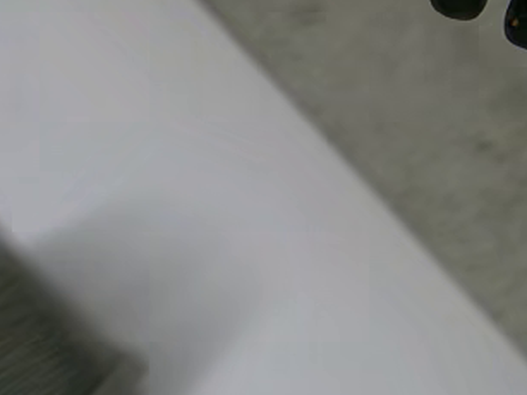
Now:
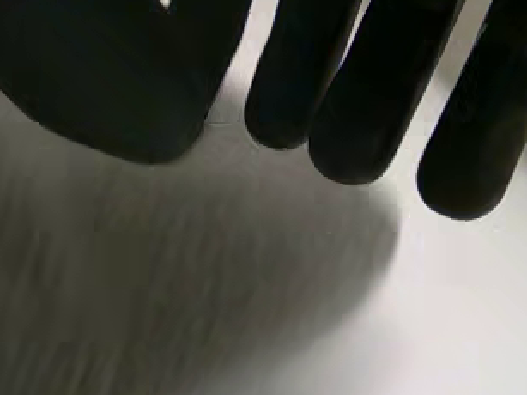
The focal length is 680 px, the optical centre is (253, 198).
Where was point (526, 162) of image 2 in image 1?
[192, 0]
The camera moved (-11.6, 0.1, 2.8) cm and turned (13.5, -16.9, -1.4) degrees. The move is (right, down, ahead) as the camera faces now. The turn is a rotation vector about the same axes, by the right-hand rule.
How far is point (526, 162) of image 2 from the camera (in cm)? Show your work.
In image 1: (192, 0)
Lens distortion: small
Corrected for the turn = (192, 0) rotated by (-13.5, 16.9, 1.4) degrees = (397, 166)
Parallax in x = 397 − 526 = -129 px
Pixels from centre = 397 − 253 = 144 px
Depth = (focal length × move right − pixels from centre × move ahead) ÷ parallax = (680 × (-11.6) − 144 × 2.8) ÷ (-129) = (-7888 − 403.2) ÷ (-129) = -8291.2 ÷ (-129) = 64.3 cm
